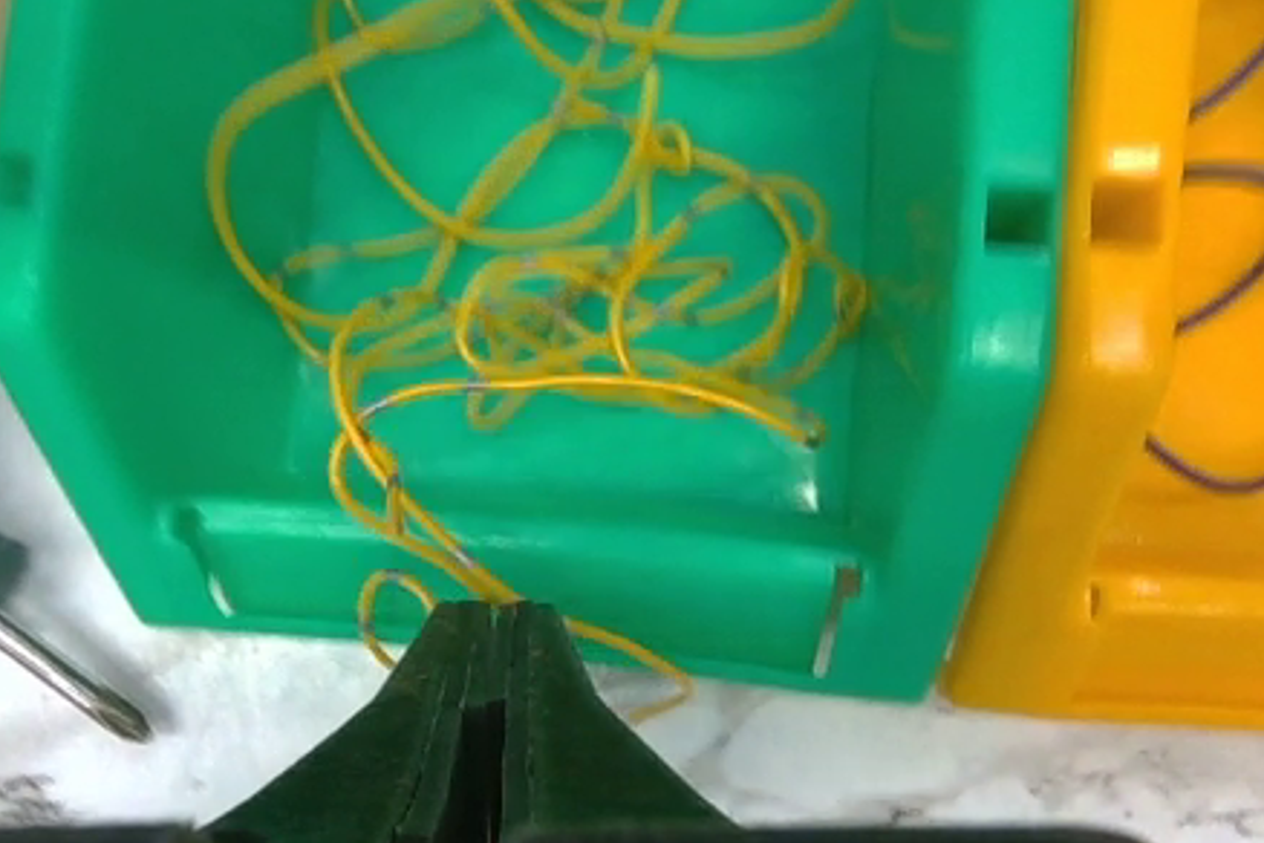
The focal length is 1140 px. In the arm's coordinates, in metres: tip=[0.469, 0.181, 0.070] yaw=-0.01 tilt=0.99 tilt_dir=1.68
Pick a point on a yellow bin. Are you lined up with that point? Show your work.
Yellow bin: at (1115, 422)
Going straight down, the gripper lands at: (558, 625)
Gap right in the picture ~ 0.070 m
Gap up in the picture ~ 0.022 m
Picture right, in the arm's axes = (cos(yaw), sin(yaw)) = (cos(-0.01), sin(-0.01)) = (1.000, -0.010)
Picture up, in the arm's axes = (-sin(yaw), cos(yaw)) = (0.010, 1.000)
Move = gap right * picture right + gap up * picture up = 0.070 * (1.000, -0.010) + 0.022 * (0.010, 1.000) = (0.070, 0.021) m
Target = tip + move = (0.469, 0.181) + (0.070, 0.021) = (0.539, 0.202) m
Distance to move = sqrt(0.070**2 + 0.021**2) = 0.073 m
Lined up (within 0.02 m)? 0.073 >= 0.02, so no
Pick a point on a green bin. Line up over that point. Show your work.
Green bin: at (108, 131)
Going straight down, the gripper lands at: (558, 625)
Gap right in the picture ~ -0.044 m
Gap up in the picture ~ 0.063 m
Picture right, in the arm's axes = (cos(yaw), sin(yaw)) = (cos(-0.01), sin(-0.01)) = (1.000, -0.010)
Picture up, in the arm's axes = (-sin(yaw), cos(yaw)) = (0.010, 1.000)
Move = gap right * picture right + gap up * picture up = -0.044 * (1.000, -0.010) + 0.063 * (0.010, 1.000) = (-0.043, 0.063) m
Target = tip + move = (0.469, 0.181) + (-0.043, 0.063) = (0.426, 0.244) m
Distance to move = sqrt((-0.043)**2 + 0.063**2) = 0.076 m
Lined up before moving (within 0.02 m)? 0.076 >= 0.02, so no
